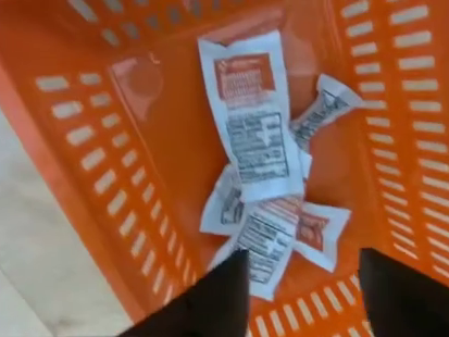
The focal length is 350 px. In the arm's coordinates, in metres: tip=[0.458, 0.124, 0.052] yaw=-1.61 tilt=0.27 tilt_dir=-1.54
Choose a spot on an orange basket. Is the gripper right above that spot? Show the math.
Orange basket: pixel (103, 163)
Going straight down, the gripper lands at: (274, 223)
Error right in the picture ≈ -0.056 m
Error up in the picture ≈ 0.031 m
Picture right, in the arm's axes = (cos(yaw), sin(yaw)) = (cos(-1.61), sin(-1.61)) = (-0.039, -0.999)
Picture up, in the arm's axes = (-sin(yaw), cos(yaw)) = (0.999, -0.039)
Move = error right * picture right + error up * picture up = -0.056 * (-0.039, -0.999) + 0.031 * (0.999, -0.039) = (0.033, 0.055) m
New position = tip + move = (0.458, 0.124) + (0.033, 0.055) = (0.491, 0.179) m
Length of the move = sqrt(0.033^2 + 0.055^2) = 0.064 m
Lined up (within 0.02 m)? 0.064 >= 0.02, so no
